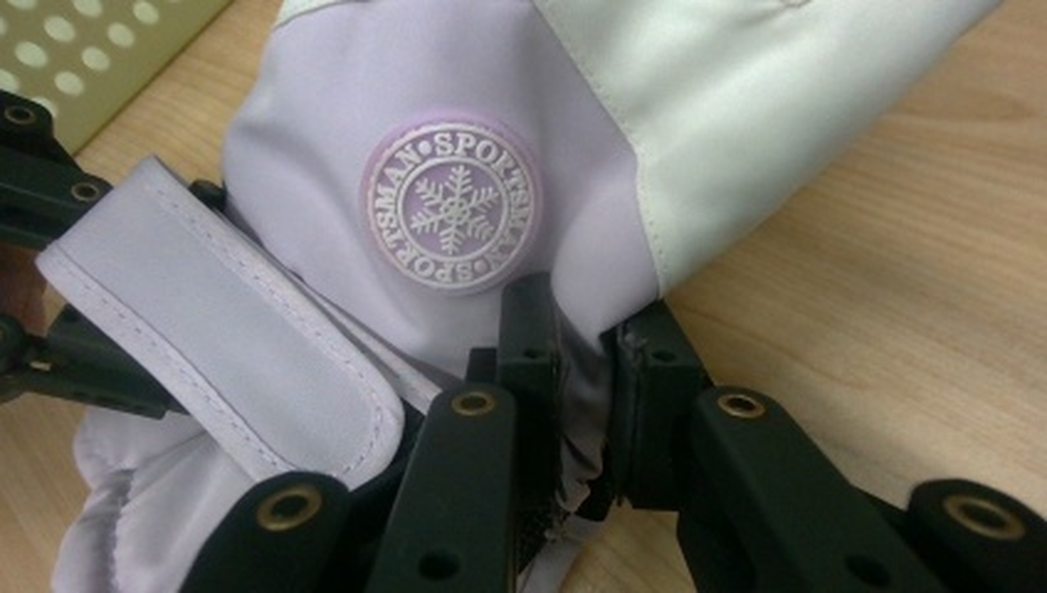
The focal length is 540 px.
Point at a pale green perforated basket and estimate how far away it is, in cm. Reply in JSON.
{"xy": [85, 48], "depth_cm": 22.6}
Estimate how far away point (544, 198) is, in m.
0.085
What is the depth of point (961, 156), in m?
0.148
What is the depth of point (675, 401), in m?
0.077
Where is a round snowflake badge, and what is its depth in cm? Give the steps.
Location: (453, 179)
Opposite edges: (366, 205), (537, 205)
Size in pixels = 537 − 366 = 171 px
Real size ≈ 2.6 cm
Distance = focal length × real size ÷ size in pixels = 540 × 2.6 ÷ 171 = 8.2 cm
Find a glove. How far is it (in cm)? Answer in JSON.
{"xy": [477, 142], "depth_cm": 7.8}
